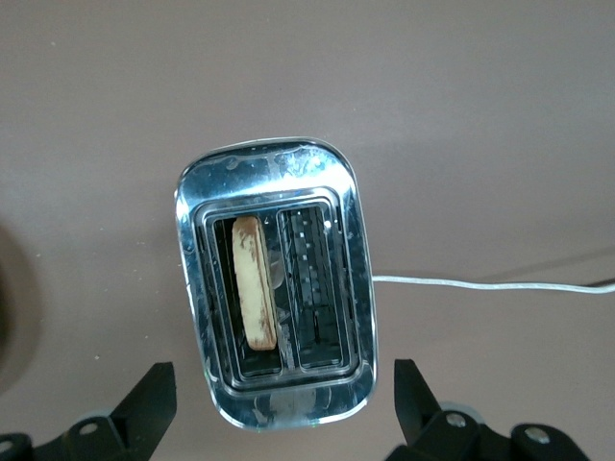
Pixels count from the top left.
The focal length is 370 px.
Measured in 3D, the distance from the surface at [433, 366] to the surface at [564, 146] is 34 centimetres.
The estimated depth of the surface at [114, 68] from the camera is 45 centimetres.
The 3D distance between the surface at [276, 162] and the surface at [114, 68] comes to 30 centimetres.
The surface at [175, 249] and the surface at [296, 108] are 24 centimetres apart.
The distance from the camera to the surface at [564, 146] is 48 centimetres.
The surface at [175, 249] lies at roughly 48 centimetres from the camera.
Relative to the camera, the surface at [276, 162] sits at a depth of 29 centimetres.
